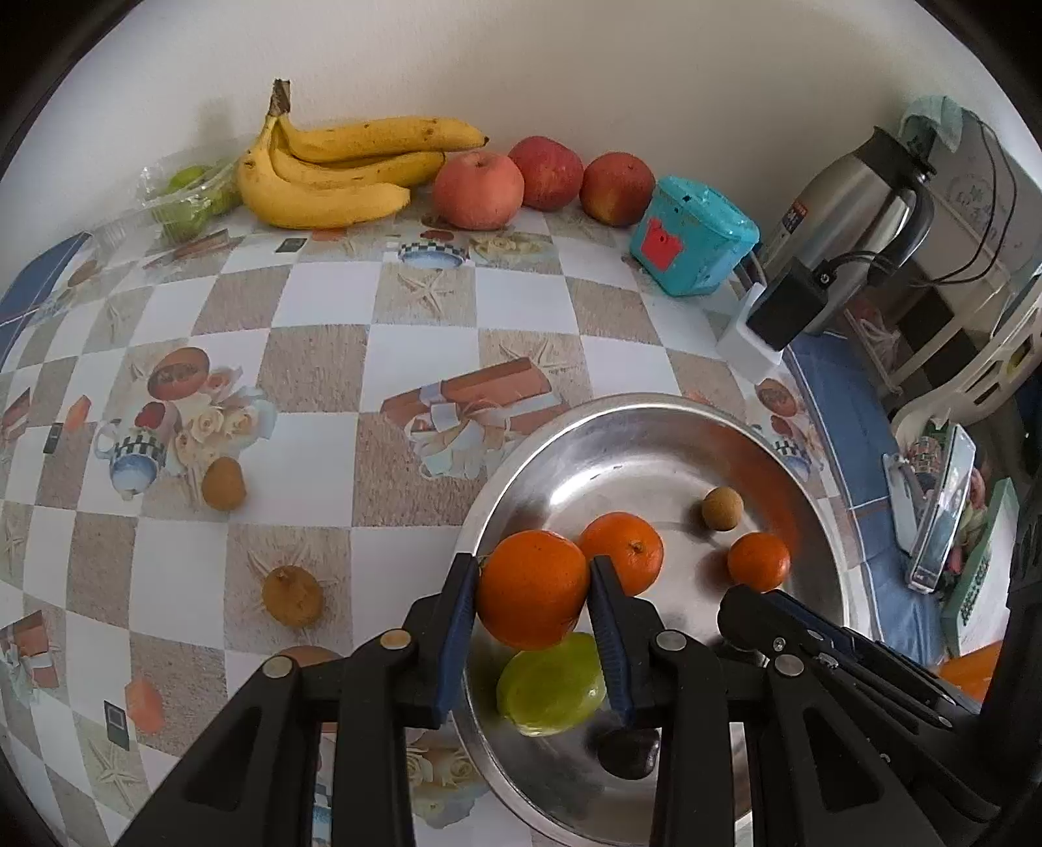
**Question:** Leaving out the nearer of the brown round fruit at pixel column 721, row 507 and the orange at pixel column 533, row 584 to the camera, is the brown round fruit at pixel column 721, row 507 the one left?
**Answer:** yes

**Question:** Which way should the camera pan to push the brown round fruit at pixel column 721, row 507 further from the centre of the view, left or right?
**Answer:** left

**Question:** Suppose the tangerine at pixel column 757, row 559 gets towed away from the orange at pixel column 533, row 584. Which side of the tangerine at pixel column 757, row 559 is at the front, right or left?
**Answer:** right

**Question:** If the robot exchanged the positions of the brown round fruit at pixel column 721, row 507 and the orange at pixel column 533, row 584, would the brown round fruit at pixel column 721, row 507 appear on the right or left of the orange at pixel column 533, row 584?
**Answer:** left

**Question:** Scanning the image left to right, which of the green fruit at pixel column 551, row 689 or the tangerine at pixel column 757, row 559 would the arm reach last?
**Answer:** the tangerine

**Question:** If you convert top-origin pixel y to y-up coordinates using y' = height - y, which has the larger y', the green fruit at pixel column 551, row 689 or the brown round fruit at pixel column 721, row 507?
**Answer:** the brown round fruit

